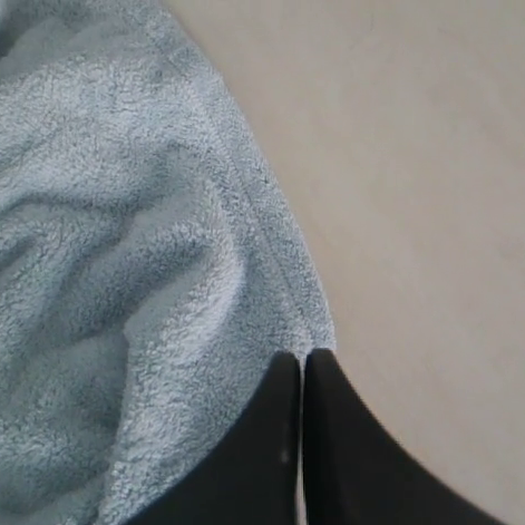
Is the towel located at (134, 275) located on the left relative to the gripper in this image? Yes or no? yes
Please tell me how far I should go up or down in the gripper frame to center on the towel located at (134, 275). 1.4 in down
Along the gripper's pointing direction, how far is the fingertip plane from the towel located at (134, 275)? approximately 5.8 in
